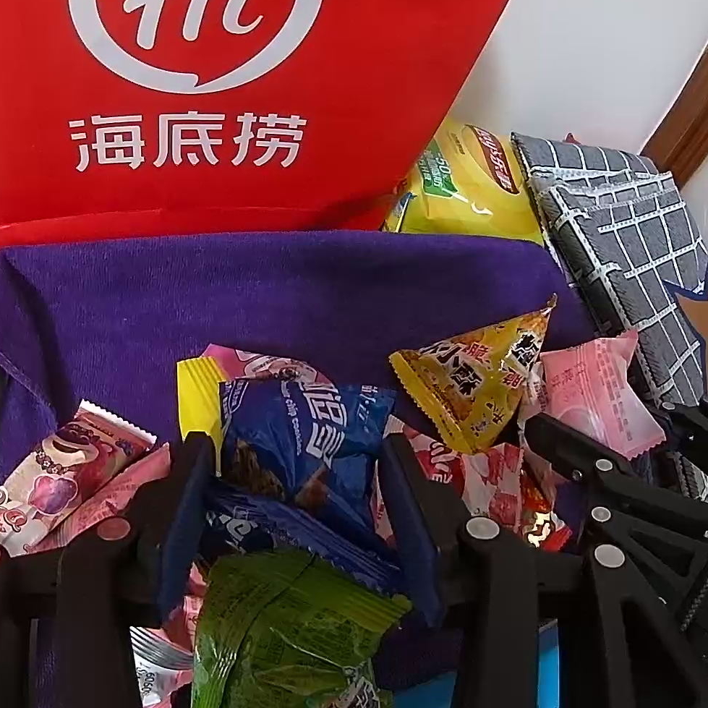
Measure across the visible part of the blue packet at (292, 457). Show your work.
Actual size ~ 4.0 cm
Endpoints: (222, 449), (374, 468)
Size in the image = sqrt((374 - 222)**2 + (468 - 449)**2) = 153 px
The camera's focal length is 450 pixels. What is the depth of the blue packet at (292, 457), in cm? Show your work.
Depth = focal length * actual size / size in the image = 450 * 4.0 / 153 = 11.8 cm
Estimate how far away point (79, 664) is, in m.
0.043
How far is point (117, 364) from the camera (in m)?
0.197
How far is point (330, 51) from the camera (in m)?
0.138
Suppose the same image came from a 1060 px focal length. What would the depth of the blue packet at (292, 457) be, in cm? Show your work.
Depth = focal length * actual size / size in the image = 1060 * 4.0 / 153 = 27.7 cm
